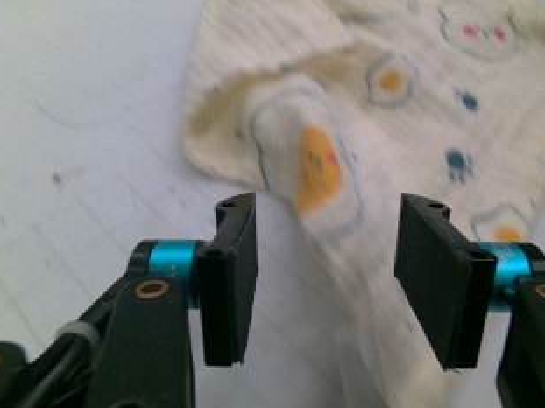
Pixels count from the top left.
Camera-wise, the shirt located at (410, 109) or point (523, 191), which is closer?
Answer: point (523, 191)
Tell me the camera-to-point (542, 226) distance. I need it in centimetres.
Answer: about 16.1 centimetres
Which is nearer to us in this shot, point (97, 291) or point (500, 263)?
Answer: point (500, 263)
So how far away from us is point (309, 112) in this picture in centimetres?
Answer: about 15.5 centimetres
